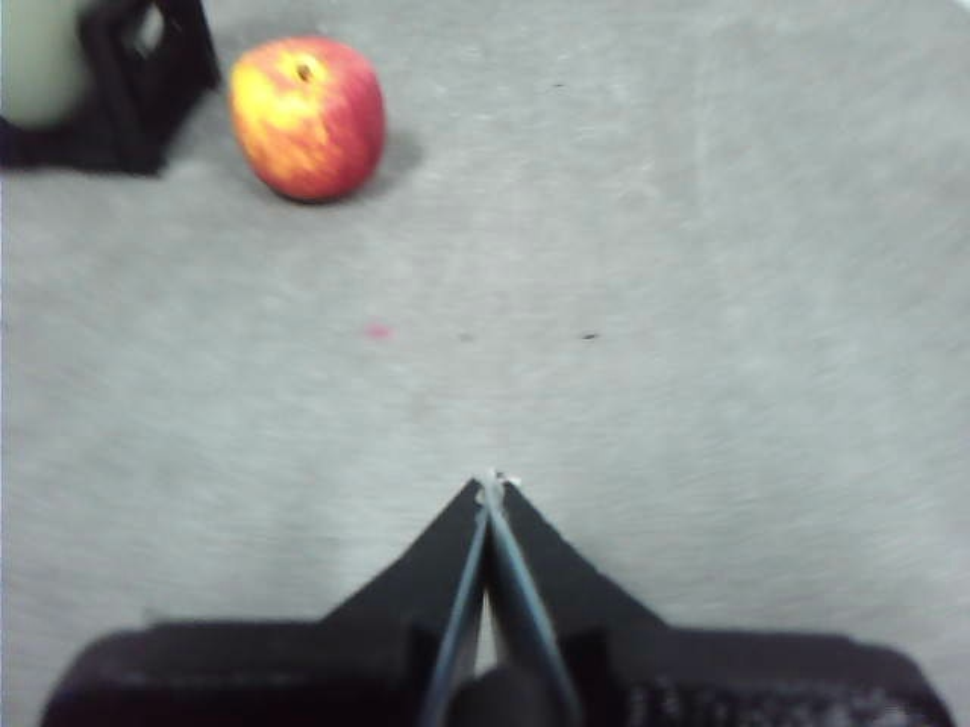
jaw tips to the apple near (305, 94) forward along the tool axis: 8 inches.
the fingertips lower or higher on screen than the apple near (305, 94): Lower.
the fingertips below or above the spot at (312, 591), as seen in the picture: Above.
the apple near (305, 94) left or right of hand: Left.
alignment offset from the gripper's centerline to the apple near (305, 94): 3 inches to the left, 3 inches up.
